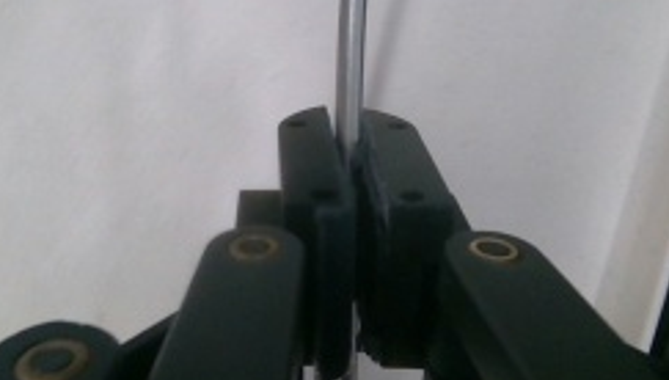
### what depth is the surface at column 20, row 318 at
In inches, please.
5.3 in, roughly.

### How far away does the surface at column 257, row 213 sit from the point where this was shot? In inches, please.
3.7 in or so.

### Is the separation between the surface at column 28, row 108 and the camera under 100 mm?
No.

